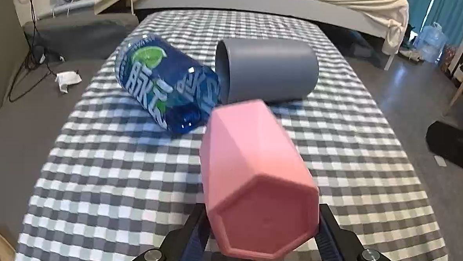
From the camera's view, to catch the pink cup at pixel [258, 177] before it topples sideways into the blue bottle at pixel [164, 83], put the support on its left or right side?
Answer: left
Setting something down next to the blue bottle at pixel [164, 83] but not between the blue bottle at pixel [164, 83] and the grey cup at pixel [270, 68], which side of the blue bottle at pixel [164, 83] should it go, right or left?
Answer: left
Reading the photo as a north-up map, which of the pink cup at pixel [258, 177] or the blue bottle at pixel [164, 83] would you reach first when walking in from its northern edge?
Answer: the blue bottle
Cropping slivers off the image's lower edge, which object is lost sooner, the blue bottle at pixel [164, 83] or the pink cup at pixel [258, 177]?
Answer: the pink cup
